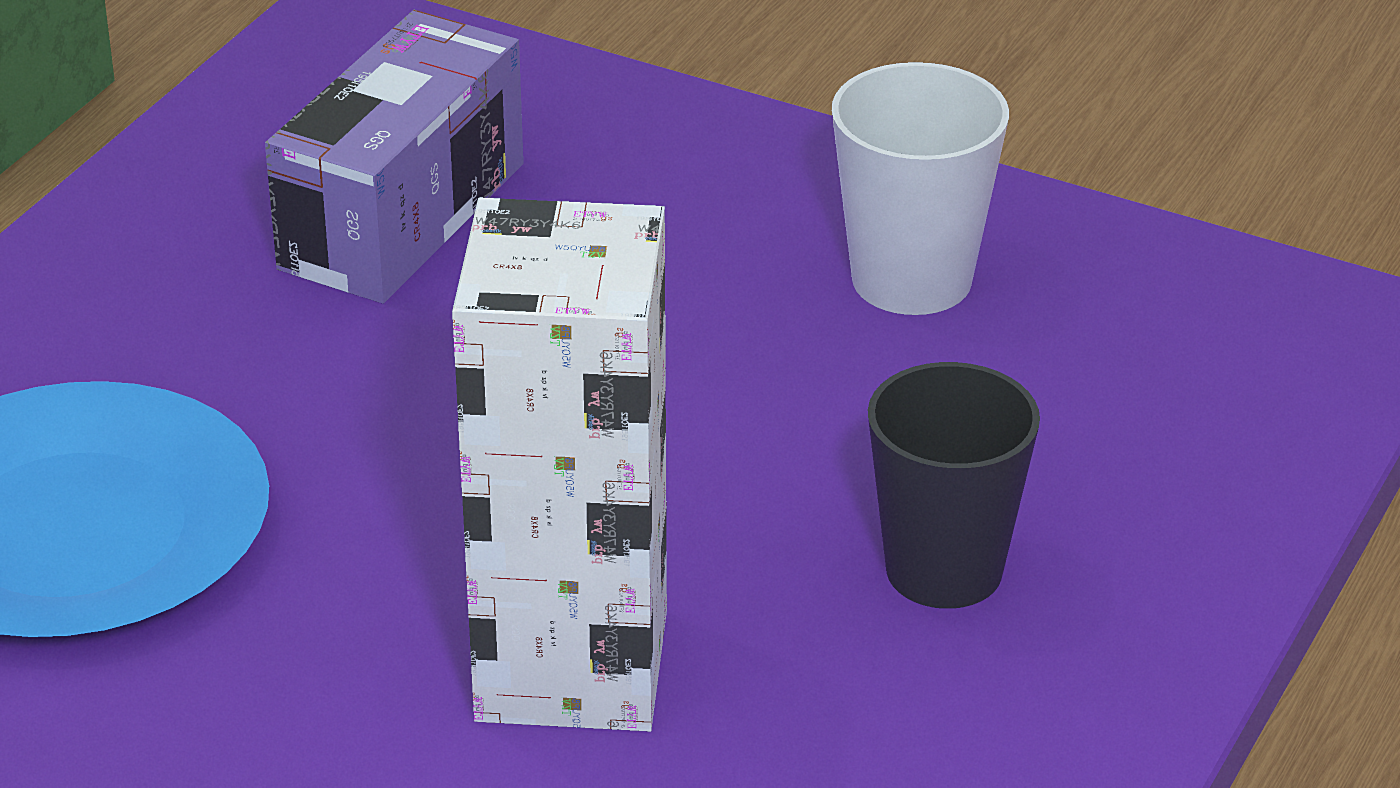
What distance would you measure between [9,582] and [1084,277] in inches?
20.49

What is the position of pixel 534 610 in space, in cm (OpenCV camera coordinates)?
(-6.4, 8.4, 130.9)

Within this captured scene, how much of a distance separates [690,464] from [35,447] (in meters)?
0.29

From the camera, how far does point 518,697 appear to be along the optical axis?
4.389 ft

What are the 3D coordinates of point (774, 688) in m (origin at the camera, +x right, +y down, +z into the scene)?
(0.030, 0.119, 1.365)

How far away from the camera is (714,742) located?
1.34m

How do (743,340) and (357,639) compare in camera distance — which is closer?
(357,639)

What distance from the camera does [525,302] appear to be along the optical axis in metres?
1.23

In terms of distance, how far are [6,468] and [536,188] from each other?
12.39 inches

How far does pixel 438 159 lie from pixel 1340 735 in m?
0.98

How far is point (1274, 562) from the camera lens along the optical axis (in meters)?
1.43

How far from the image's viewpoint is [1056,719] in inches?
53.18

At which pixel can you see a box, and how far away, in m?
[395, 155], 1.539 m

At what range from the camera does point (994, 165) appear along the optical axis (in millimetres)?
1527

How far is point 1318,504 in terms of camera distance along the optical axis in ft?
4.78

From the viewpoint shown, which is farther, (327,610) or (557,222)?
(327,610)

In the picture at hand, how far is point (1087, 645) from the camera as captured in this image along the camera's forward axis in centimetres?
138.6

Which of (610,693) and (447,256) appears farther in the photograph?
(447,256)
